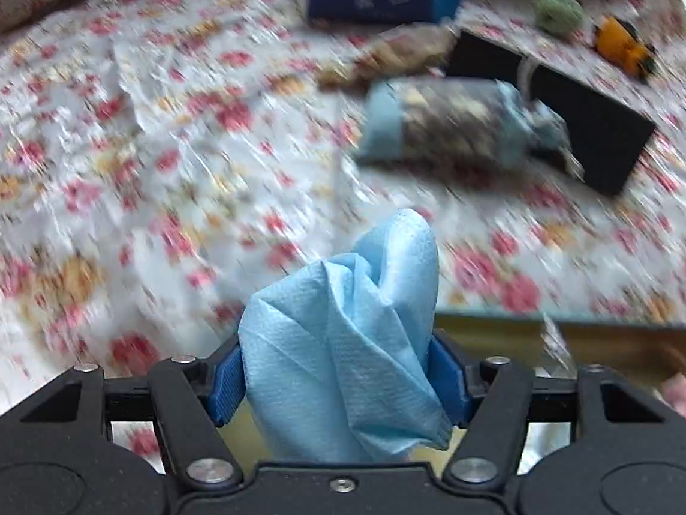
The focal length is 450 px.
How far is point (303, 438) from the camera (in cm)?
11.1
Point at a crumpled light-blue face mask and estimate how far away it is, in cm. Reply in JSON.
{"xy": [346, 323], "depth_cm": 11.1}
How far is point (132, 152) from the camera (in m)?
0.26
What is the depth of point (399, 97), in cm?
27.8
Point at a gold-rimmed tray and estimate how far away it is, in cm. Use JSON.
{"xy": [604, 331], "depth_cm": 21.5}
